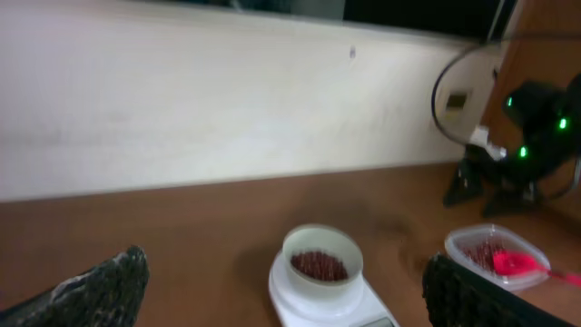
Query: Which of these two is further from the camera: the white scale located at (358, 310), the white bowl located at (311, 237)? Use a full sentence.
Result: Comparing how far the white scale located at (358, 310) and the white bowl located at (311, 237) are from the camera, the farther is the white bowl.
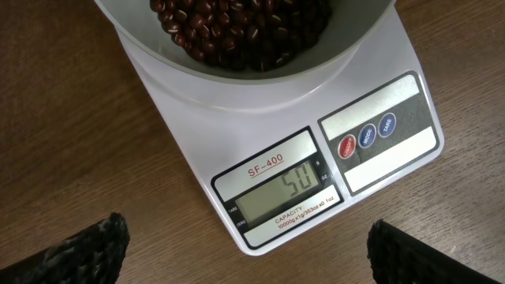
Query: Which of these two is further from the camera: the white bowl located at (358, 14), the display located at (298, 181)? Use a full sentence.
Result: Comparing how far the white bowl located at (358, 14) and the display located at (298, 181) are from the camera, the farther is the display.
